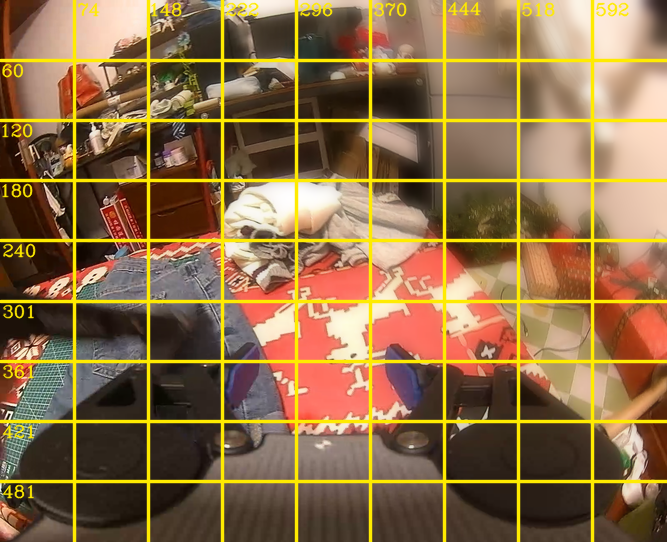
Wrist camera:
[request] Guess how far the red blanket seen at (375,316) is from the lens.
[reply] ~31.3 cm.
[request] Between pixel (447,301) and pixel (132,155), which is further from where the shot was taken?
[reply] Pixel (132,155).
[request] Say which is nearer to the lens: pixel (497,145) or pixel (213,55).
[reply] Pixel (213,55).
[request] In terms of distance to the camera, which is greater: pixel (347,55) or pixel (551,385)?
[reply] Pixel (347,55).
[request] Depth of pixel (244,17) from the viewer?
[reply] ~116.7 cm.
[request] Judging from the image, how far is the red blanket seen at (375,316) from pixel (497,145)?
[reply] ~137.7 cm.
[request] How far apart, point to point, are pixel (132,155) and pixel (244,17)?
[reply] ~94.8 cm.
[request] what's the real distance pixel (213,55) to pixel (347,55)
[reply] ~66.2 cm.
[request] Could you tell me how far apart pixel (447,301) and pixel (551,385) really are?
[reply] ~14.4 cm.
